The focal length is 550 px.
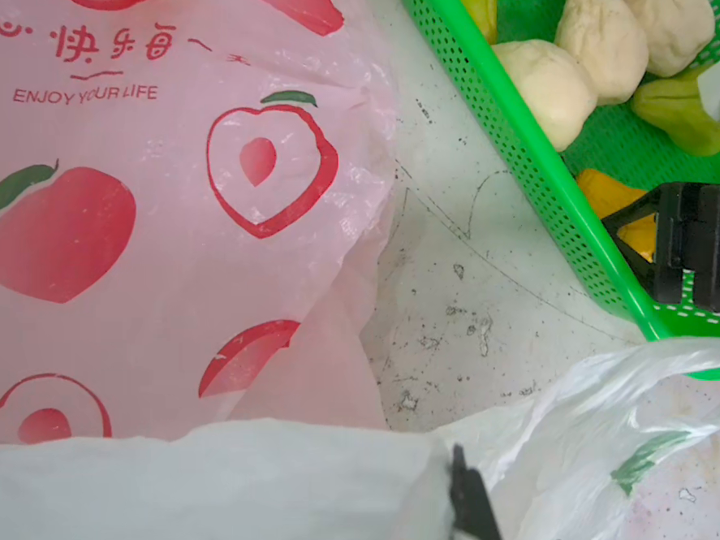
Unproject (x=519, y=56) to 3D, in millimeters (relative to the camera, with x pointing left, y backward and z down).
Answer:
(-105, -333, -131)

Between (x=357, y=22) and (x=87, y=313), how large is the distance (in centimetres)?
18.6

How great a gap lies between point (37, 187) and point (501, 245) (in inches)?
10.87

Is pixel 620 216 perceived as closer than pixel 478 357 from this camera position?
Yes

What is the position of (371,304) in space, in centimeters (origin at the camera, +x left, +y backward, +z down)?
(-0.9, -32.9, 1.7)

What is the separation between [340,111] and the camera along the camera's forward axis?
285mm

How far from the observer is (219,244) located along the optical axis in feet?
0.864

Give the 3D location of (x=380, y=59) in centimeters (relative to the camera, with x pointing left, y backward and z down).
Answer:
(-1.2, -29.6, -11.0)

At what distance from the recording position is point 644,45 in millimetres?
353

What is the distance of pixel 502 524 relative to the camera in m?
0.196

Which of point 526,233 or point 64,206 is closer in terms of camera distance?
point 64,206

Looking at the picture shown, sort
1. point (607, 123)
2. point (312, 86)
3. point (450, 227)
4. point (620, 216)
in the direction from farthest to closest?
point (607, 123), point (450, 227), point (620, 216), point (312, 86)

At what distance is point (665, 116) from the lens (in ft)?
1.305

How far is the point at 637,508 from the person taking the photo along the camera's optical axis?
41.6cm

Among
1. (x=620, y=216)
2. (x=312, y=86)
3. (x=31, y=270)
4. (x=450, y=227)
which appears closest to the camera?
(x=31, y=270)

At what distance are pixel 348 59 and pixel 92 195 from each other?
0.435ft

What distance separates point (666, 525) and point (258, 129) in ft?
1.350

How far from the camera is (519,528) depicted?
18.7 centimetres

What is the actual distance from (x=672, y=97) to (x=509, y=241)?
17.6cm

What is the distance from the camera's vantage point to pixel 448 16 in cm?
28.5

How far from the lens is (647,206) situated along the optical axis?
30.5 cm

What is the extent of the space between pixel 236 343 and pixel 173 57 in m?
0.125

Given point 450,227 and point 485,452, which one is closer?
point 485,452
